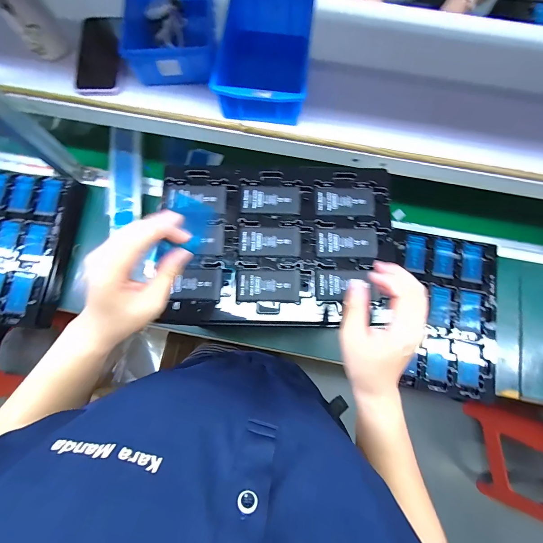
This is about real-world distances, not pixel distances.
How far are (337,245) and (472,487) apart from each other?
4.698 ft

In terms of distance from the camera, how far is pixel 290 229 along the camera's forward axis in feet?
1.34

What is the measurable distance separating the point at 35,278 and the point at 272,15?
66.7cm

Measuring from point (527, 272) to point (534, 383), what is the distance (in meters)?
0.23

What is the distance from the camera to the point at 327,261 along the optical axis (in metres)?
0.40

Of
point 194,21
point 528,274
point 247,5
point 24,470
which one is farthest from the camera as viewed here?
point 528,274

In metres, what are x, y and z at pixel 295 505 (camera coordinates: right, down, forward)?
(0.015, 0.149, 0.183)

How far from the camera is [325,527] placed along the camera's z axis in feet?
0.58

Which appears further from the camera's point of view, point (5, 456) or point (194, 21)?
point (194, 21)

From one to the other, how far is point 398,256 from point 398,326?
400 mm

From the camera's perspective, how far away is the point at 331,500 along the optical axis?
0.19m

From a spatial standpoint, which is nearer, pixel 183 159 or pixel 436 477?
pixel 183 159

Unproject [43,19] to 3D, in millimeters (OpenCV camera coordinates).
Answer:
(-344, -381, 432)

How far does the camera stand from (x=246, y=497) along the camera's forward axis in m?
0.18

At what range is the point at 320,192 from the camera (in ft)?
1.37

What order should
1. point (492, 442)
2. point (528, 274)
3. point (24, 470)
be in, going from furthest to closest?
point (492, 442) → point (528, 274) → point (24, 470)

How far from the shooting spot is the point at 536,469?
44.53 inches

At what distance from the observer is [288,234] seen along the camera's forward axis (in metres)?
0.41

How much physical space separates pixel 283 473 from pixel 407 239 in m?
0.57

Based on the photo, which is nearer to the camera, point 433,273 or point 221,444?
point 221,444

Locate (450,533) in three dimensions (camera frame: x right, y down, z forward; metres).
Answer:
(0.817, 1.200, 1.307)

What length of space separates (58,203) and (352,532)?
2.489 ft

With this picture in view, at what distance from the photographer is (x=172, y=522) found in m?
0.16
